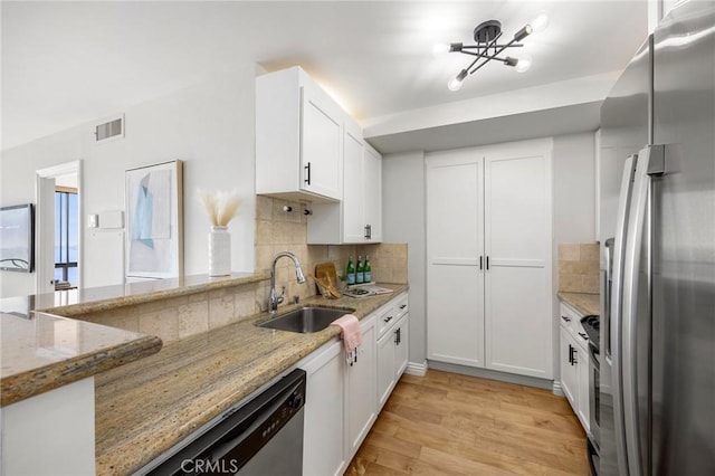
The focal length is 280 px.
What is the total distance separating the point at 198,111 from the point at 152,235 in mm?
954

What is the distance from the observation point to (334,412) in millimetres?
1432

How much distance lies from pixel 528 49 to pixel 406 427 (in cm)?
259

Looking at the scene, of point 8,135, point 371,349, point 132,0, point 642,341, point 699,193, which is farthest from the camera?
point 8,135

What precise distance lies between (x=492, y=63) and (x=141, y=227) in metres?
2.72

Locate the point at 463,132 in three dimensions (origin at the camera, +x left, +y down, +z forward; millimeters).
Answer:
(-894, -894, 2391)

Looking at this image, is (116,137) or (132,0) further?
(116,137)

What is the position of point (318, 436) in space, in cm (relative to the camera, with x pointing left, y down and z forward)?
(18, 91, 129)

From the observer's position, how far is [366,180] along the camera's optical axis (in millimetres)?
2629

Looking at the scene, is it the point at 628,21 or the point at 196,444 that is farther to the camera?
the point at 628,21

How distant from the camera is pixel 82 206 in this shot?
8.41 ft

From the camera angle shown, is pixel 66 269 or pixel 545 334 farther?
pixel 66 269

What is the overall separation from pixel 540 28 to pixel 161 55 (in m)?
2.05

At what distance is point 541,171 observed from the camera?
2.53 metres

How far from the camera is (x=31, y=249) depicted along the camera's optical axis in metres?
3.02

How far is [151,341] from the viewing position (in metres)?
0.47

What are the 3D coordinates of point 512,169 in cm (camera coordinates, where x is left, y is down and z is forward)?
(-143, -64, 261)

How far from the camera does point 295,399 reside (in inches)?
42.0

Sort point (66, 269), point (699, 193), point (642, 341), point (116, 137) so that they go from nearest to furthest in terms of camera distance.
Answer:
point (699, 193) → point (642, 341) → point (116, 137) → point (66, 269)

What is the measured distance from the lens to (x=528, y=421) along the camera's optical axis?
2.07 meters

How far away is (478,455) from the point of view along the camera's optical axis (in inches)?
69.5

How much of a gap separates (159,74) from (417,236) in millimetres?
2424

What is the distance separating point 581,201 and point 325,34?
239 centimetres
